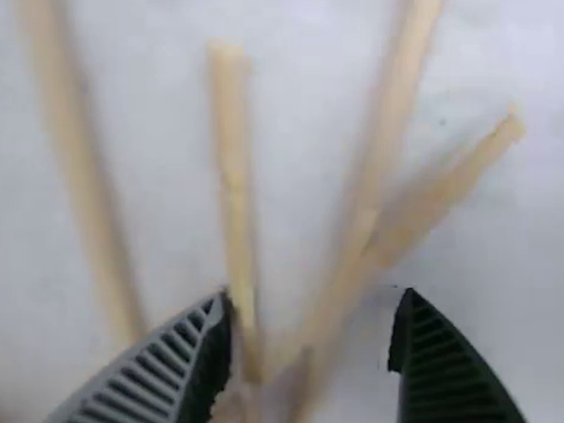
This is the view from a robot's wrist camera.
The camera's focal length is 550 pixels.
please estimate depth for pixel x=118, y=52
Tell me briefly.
About 9.3 centimetres from the camera.
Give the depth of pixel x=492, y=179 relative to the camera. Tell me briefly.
It's 12.4 centimetres away.
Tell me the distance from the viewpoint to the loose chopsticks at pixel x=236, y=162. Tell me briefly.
Close to 11.0 centimetres.
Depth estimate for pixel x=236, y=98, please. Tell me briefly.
Approximately 10.3 centimetres.
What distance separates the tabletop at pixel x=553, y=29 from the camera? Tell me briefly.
That's 10.7 centimetres.
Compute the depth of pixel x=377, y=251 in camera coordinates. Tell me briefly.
That's 13.0 centimetres.
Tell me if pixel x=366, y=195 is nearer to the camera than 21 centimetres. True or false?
True.
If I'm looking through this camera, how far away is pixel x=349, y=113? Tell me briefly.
10.8 centimetres from the camera.
